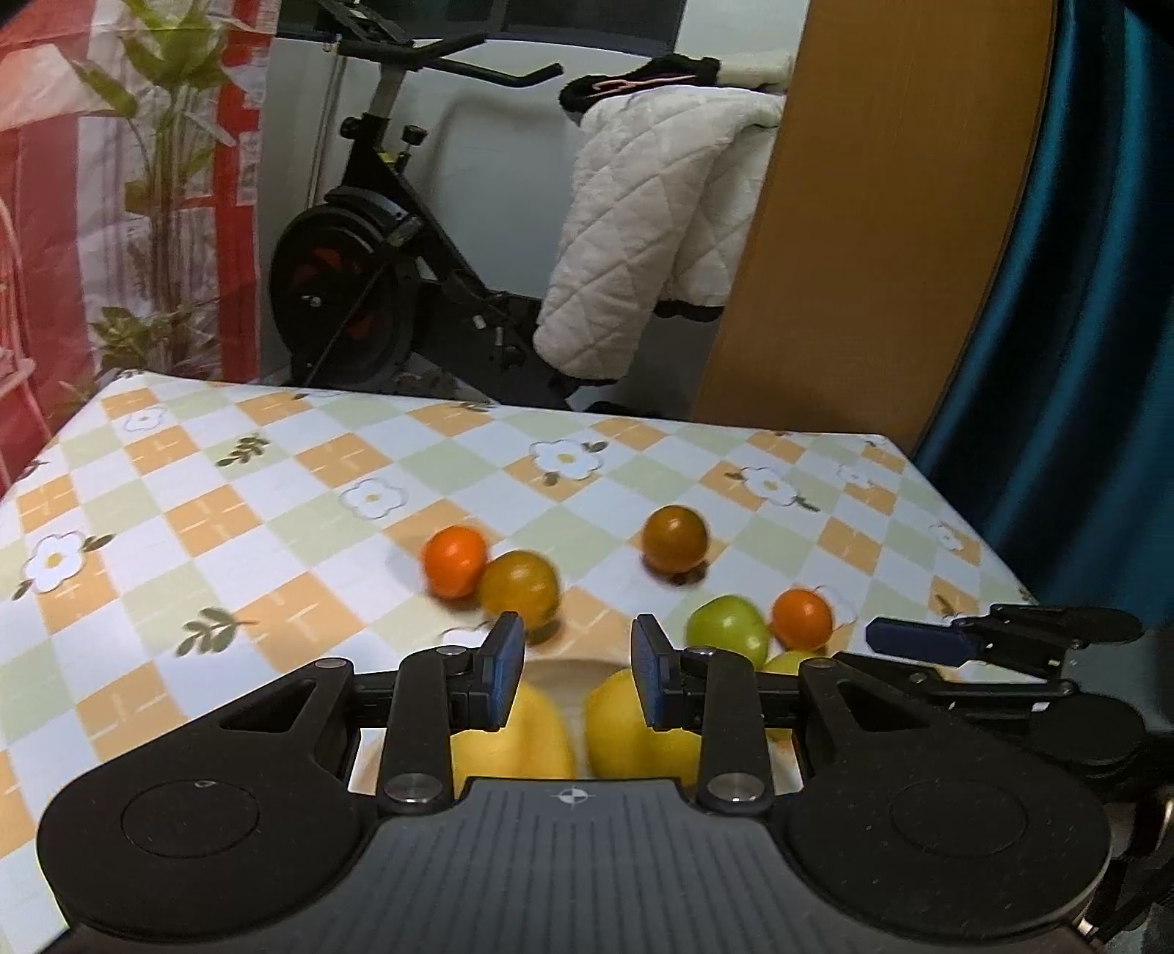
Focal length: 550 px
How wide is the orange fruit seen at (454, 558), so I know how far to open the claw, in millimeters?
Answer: 35 mm.
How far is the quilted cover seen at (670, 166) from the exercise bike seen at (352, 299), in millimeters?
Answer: 784 mm.
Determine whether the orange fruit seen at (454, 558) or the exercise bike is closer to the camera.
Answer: The orange fruit.
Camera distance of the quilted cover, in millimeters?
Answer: 660 mm.
